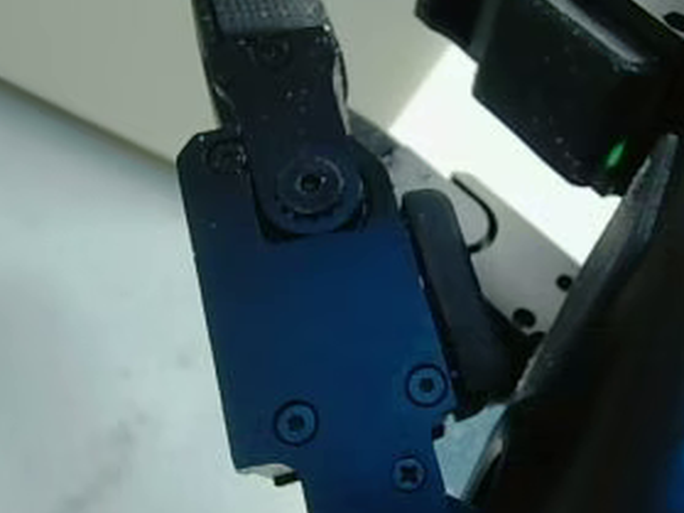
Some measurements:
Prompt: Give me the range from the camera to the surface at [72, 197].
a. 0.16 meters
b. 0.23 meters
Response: b

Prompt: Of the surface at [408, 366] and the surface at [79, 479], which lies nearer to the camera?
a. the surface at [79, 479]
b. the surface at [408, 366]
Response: b

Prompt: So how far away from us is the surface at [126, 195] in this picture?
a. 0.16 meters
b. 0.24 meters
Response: b

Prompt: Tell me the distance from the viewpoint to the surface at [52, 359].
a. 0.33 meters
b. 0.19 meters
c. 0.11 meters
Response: b

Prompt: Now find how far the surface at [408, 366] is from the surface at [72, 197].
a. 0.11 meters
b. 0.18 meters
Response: b

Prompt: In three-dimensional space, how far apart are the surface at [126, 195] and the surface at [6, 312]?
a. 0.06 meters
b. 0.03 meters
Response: a

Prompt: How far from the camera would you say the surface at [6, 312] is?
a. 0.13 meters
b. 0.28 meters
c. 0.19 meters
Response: c

